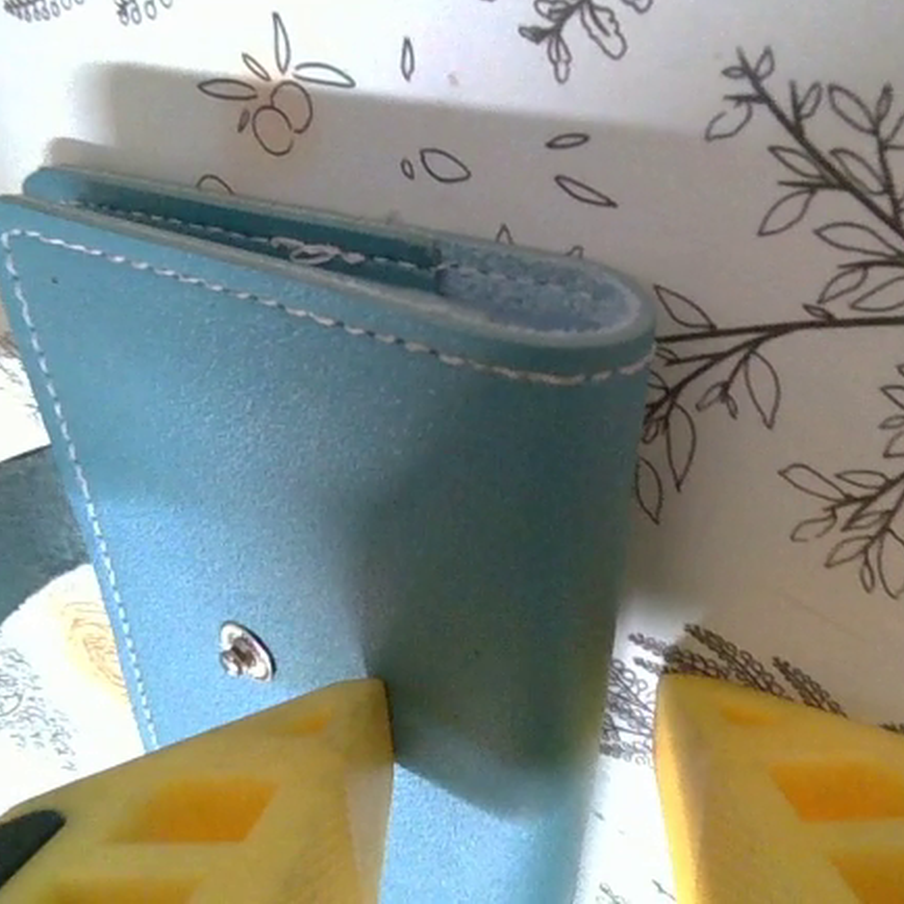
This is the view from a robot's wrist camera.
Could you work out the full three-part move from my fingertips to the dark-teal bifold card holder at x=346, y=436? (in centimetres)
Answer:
1.7 to the left, then 3.7 up, then 0.2 back
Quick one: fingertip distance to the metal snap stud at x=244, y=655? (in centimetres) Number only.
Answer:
3.7
